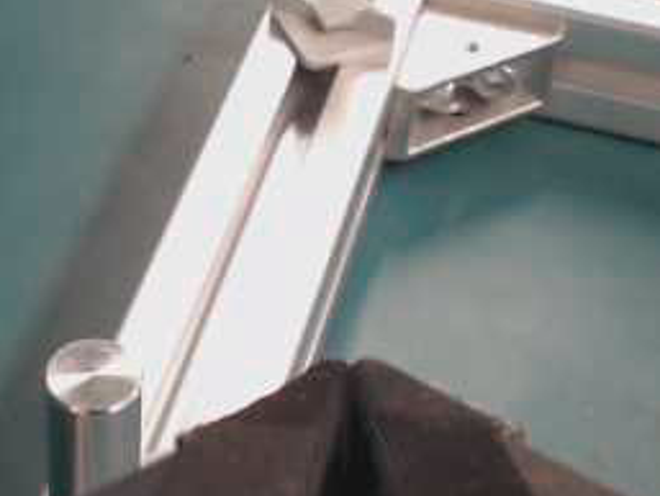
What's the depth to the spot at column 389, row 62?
About 13.3 inches from the camera.

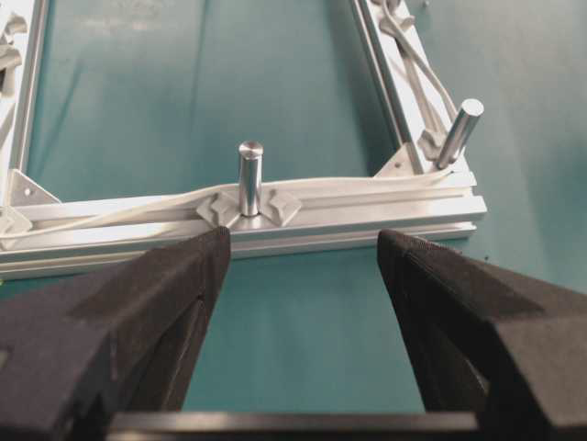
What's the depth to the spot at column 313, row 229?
About 13.1 inches from the camera.

